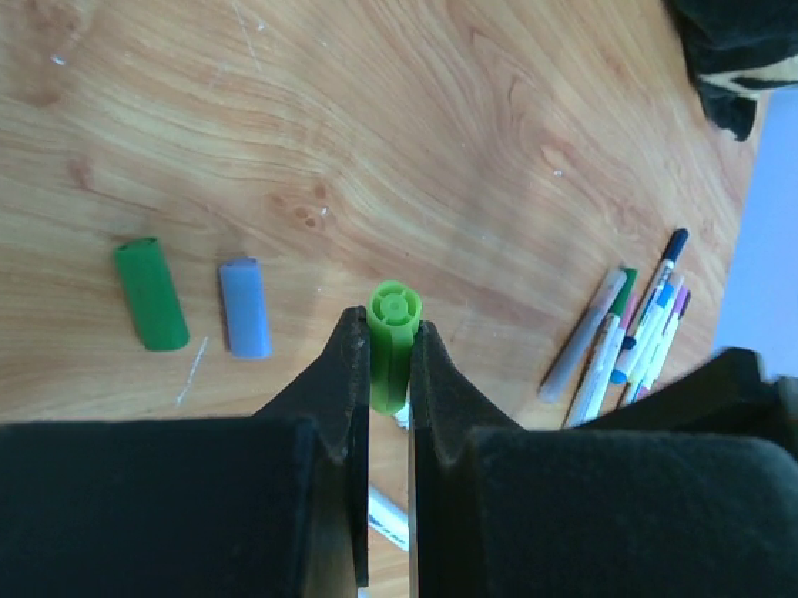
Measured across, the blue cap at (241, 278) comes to 1.2 centimeters.
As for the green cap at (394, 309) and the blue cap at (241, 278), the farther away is the blue cap.
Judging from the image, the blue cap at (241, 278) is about 3.2 centimeters long.
